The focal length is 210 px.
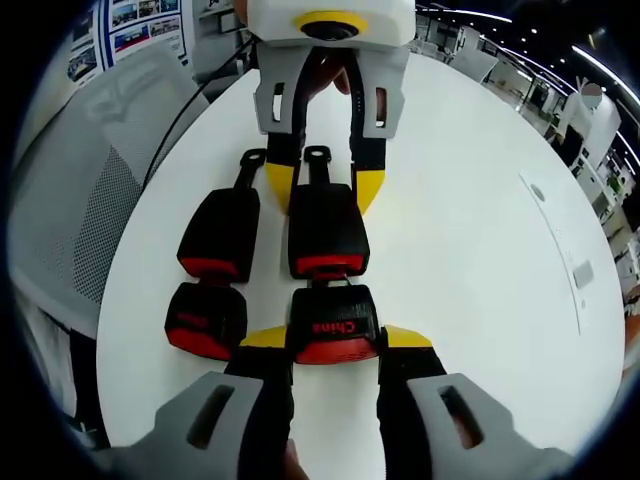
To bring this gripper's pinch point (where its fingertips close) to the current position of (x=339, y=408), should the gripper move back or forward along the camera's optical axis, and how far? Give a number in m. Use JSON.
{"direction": "back", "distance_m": 0.023}

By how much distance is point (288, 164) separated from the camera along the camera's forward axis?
0.138 m

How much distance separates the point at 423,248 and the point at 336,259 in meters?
0.089

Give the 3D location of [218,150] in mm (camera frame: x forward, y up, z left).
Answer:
(233, 115, 139)

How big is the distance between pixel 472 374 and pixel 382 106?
20.5cm

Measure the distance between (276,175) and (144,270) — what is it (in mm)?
150

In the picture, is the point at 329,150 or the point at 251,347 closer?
the point at 251,347

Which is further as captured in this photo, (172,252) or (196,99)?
(196,99)

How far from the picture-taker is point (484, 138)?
0.287 meters

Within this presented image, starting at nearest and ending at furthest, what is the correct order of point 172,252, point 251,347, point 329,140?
point 251,347
point 172,252
point 329,140

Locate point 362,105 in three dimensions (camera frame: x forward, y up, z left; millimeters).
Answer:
(114, 85, -23)

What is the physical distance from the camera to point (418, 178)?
0.216m

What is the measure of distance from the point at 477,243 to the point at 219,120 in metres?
0.398

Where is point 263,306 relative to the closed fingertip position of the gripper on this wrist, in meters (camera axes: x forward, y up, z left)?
(0.011, 0.016, 0.047)

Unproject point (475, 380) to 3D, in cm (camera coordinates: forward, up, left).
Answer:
(10.7, -11.0, -11.7)

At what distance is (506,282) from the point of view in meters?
0.154

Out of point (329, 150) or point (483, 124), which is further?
point (483, 124)

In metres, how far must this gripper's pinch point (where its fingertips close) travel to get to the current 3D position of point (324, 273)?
0.042

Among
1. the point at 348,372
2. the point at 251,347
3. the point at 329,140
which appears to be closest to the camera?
the point at 251,347

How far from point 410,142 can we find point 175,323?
31.0 centimetres

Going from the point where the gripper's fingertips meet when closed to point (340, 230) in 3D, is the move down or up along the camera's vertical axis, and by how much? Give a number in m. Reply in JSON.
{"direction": "up", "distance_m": 0.068}

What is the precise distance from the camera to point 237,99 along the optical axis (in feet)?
1.067

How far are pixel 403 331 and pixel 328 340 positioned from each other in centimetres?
4.1

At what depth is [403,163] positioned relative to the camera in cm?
22.6

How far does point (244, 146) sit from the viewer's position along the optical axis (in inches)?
9.28

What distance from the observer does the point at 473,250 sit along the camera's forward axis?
0.173 m

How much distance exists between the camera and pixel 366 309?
119mm
